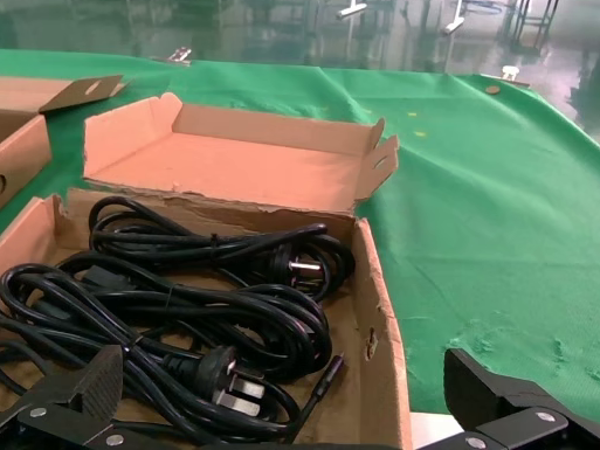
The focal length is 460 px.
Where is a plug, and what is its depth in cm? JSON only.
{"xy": [211, 376], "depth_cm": 23.3}
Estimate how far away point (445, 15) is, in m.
3.522
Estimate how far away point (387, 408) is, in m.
0.204
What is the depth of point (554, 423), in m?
0.096
